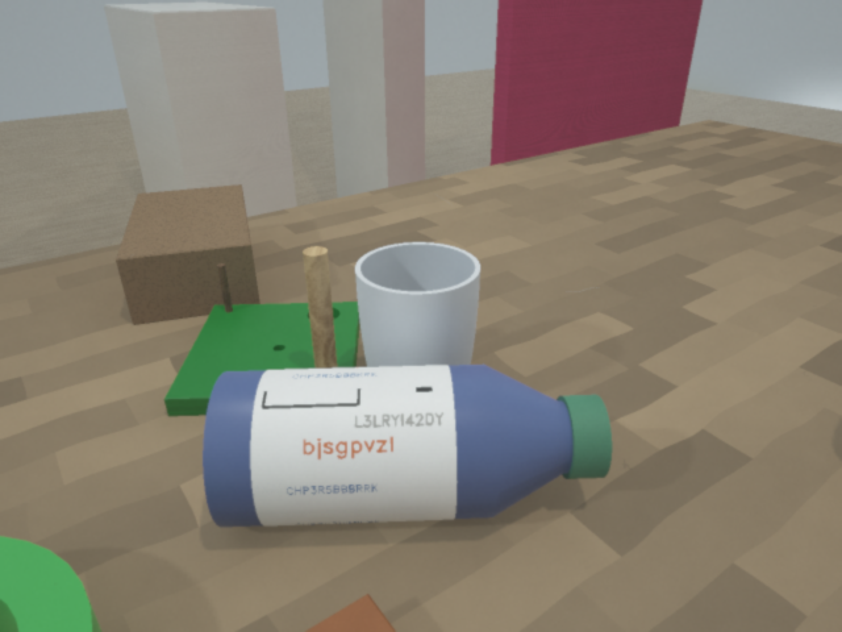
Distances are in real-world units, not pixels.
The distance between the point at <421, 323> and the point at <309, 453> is 69 millimeters.
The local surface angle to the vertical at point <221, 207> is 90 deg.
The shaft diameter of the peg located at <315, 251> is 10 millimeters.
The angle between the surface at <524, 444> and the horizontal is 60 deg.
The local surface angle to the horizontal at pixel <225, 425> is 35 deg.
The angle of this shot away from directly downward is 61 deg.
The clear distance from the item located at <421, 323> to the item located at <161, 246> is 110 millimeters.
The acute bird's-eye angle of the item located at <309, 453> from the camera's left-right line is 2 deg.
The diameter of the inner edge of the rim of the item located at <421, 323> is 47 millimeters.
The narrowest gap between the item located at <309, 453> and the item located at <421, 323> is 8 millimeters.
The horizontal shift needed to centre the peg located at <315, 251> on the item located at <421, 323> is 44 millimeters.
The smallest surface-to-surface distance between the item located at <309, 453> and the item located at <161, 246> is 133 millimeters.
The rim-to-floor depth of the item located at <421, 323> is 62 millimeters.
